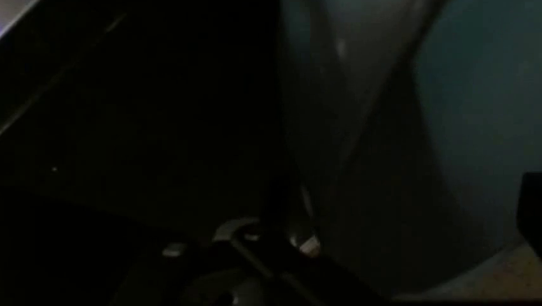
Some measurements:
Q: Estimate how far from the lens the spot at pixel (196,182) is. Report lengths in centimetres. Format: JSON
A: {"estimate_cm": 29.9}
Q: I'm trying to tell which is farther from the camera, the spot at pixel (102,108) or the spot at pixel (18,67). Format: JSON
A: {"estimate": "spot at pixel (102,108)"}
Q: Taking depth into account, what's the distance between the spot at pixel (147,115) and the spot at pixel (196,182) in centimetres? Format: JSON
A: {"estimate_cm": 7.2}
